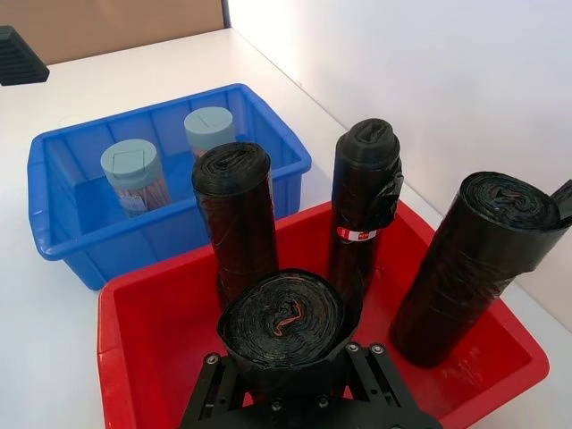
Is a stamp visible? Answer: No.
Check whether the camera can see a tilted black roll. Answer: Yes.
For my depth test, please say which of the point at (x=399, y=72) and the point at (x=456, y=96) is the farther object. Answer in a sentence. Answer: The point at (x=399, y=72) is further away.
